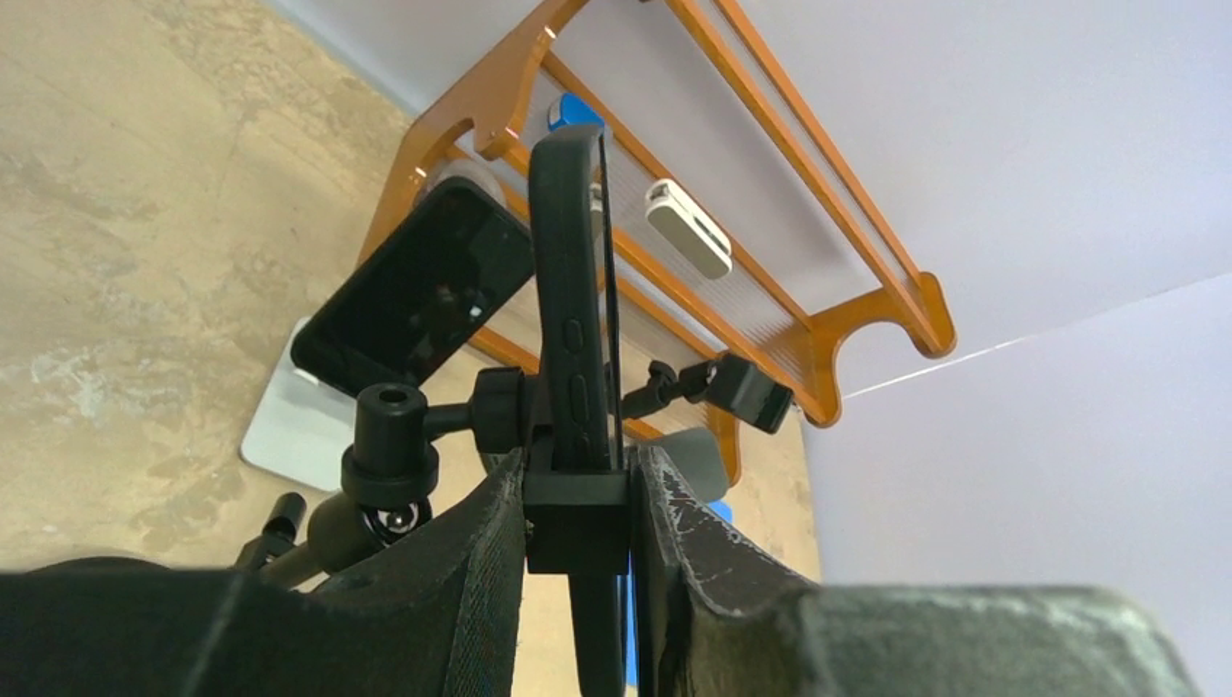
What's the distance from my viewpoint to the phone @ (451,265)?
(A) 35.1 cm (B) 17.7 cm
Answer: A
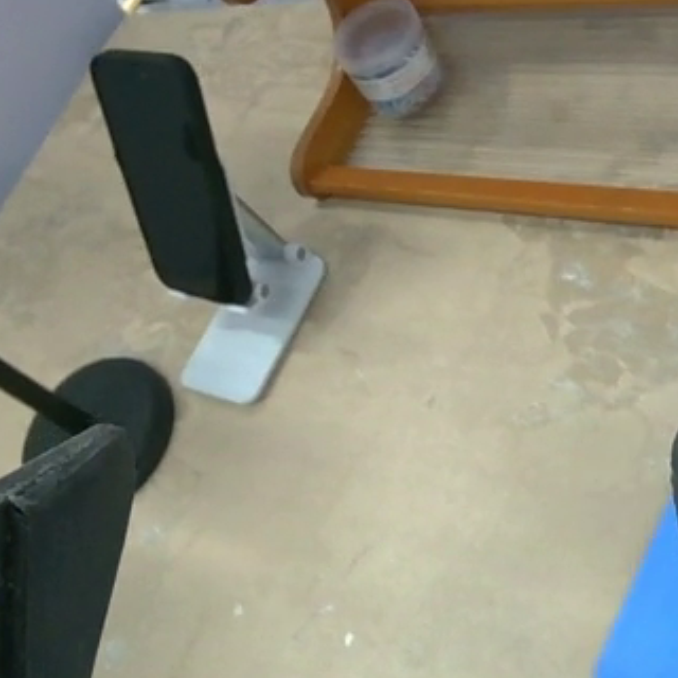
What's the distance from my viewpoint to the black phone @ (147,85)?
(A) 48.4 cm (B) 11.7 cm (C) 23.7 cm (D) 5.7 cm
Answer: A
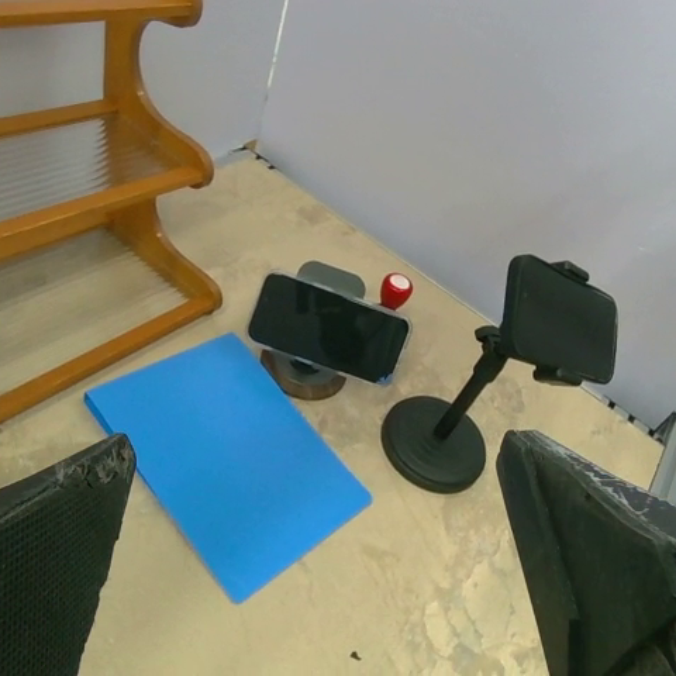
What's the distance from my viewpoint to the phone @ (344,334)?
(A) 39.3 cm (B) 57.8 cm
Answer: B
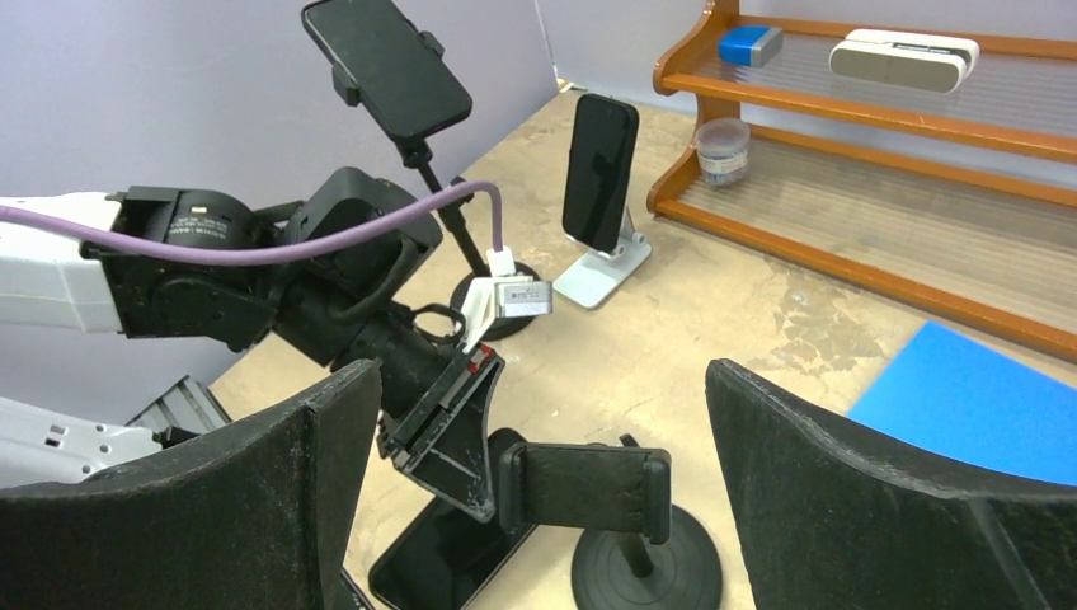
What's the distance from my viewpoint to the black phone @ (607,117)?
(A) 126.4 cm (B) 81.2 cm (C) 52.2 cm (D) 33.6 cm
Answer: C
